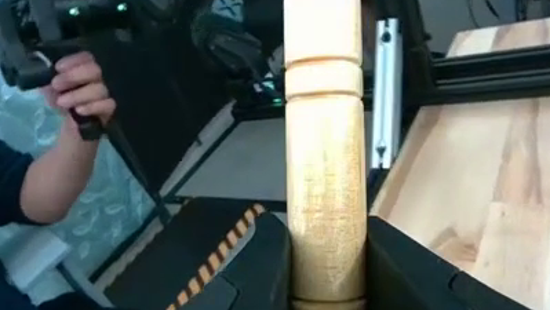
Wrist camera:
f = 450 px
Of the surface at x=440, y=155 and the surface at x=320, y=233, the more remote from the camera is the surface at x=440, y=155.
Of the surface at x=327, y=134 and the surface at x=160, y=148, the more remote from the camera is the surface at x=160, y=148.
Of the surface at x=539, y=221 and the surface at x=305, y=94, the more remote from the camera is the surface at x=539, y=221.
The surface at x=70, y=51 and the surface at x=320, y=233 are 437 mm apart.
